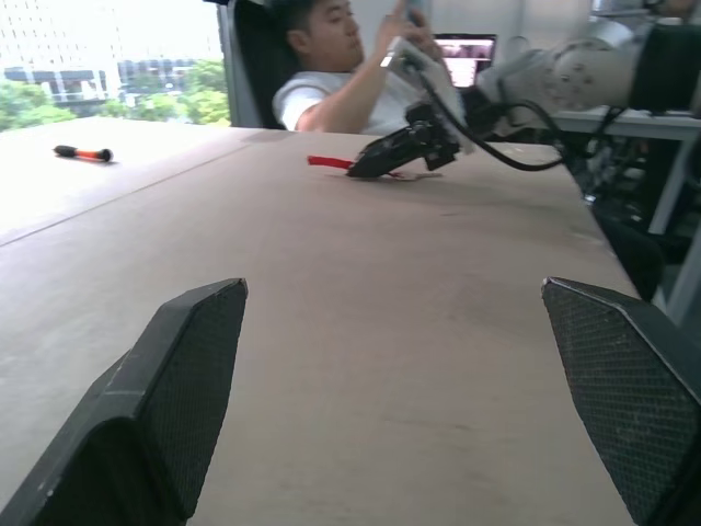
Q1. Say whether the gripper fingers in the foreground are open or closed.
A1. Wide open

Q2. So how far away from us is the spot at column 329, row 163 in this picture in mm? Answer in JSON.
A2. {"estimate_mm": 479}

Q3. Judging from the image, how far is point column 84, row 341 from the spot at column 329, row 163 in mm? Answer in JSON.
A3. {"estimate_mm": 324}

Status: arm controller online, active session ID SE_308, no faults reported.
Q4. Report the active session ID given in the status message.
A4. The active session ID is SE_308.

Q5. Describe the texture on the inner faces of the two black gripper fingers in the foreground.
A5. A fine grid-like texture

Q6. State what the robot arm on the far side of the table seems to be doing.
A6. It seems to be grasping or reaching for a red-ended item on the table.

